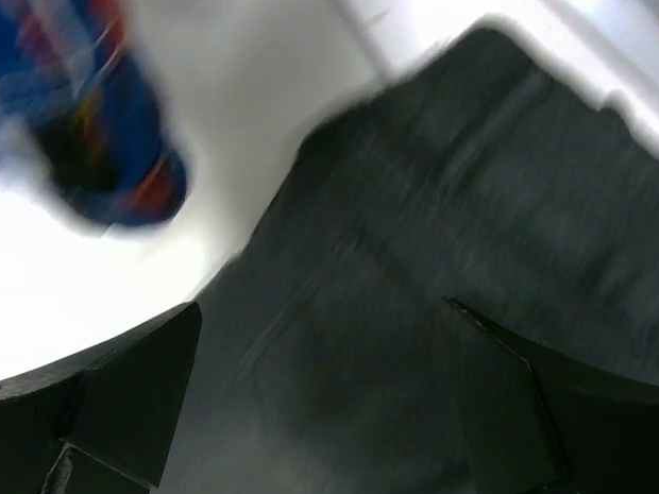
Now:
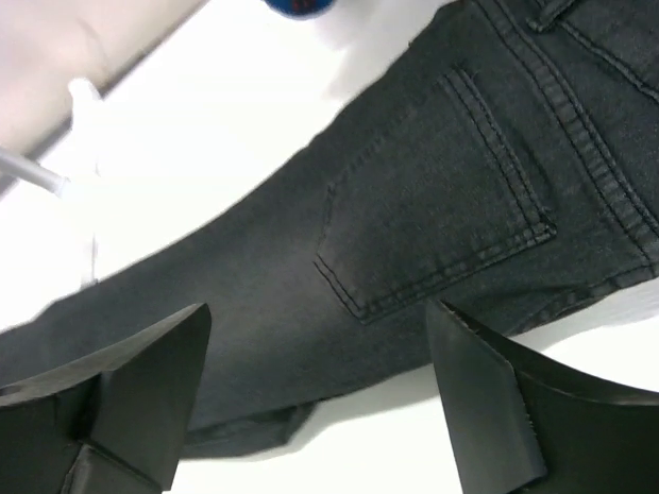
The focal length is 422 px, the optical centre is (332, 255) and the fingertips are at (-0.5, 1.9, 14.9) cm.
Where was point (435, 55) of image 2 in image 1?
[322, 224]
